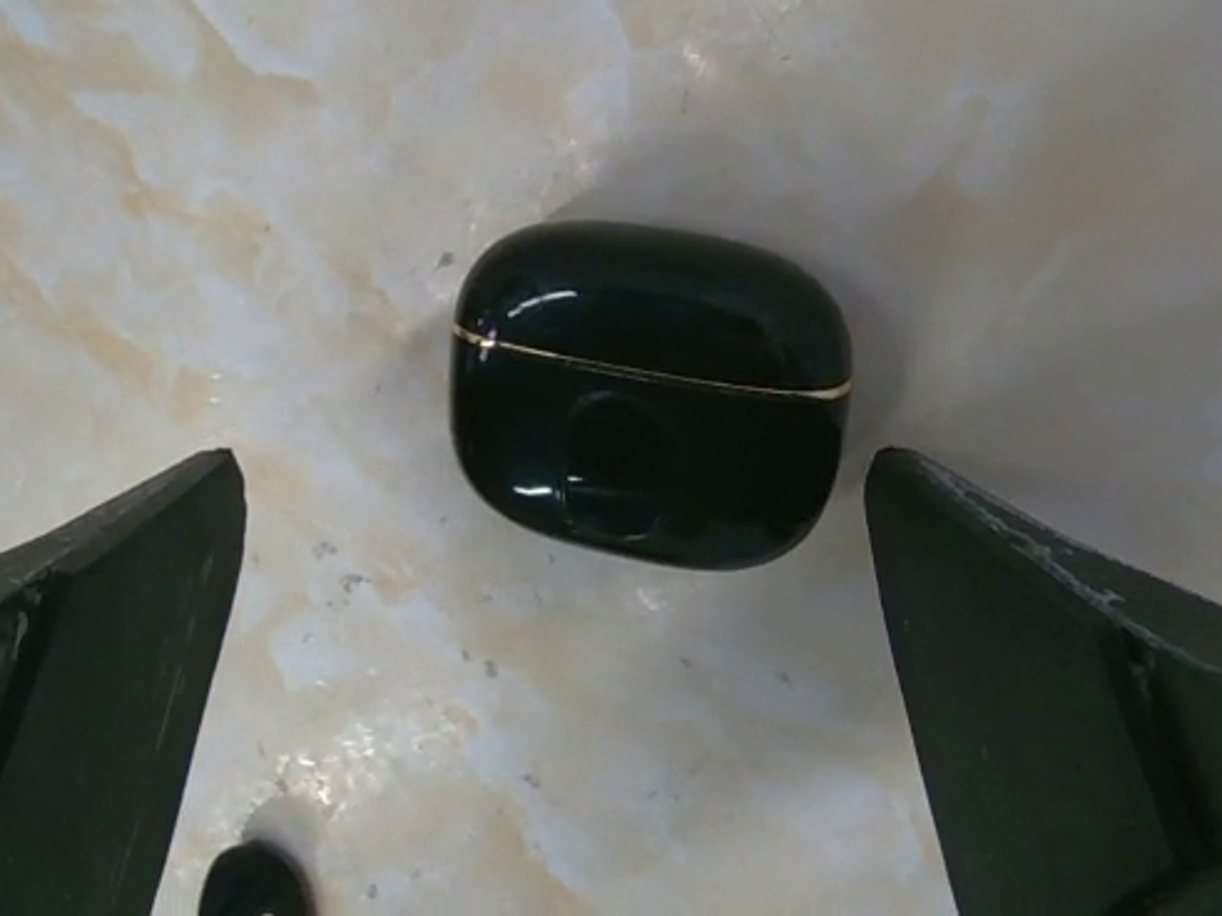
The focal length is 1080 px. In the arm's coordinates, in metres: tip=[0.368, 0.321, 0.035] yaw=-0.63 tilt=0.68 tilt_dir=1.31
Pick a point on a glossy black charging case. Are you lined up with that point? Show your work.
Glossy black charging case: pixel (650, 357)
Spot straight below the gripper: (554, 474)
Error right in the image ≈ 0.014 m
Error up in the image ≈ 0.019 m
Image right, in the arm's axes = (cos(yaw), sin(yaw)) = (cos(-0.63), sin(-0.63)) = (0.808, -0.589)
Image up, in the arm's axes = (-sin(yaw), cos(yaw)) = (0.589, 0.808)
Move = error right · image right + error up · image up = 0.014 · (0.808, -0.589) + 0.019 · (0.589, 0.808) = (0.023, 0.007) m
Goal = tip + move = (0.368, 0.321) + (0.023, 0.007) = (0.391, 0.328) m
Distance to move = √(0.023² + 0.007²) = 0.024 m
Lined up (within 0.02 m)? 0.024 ≥ 0.02, so no
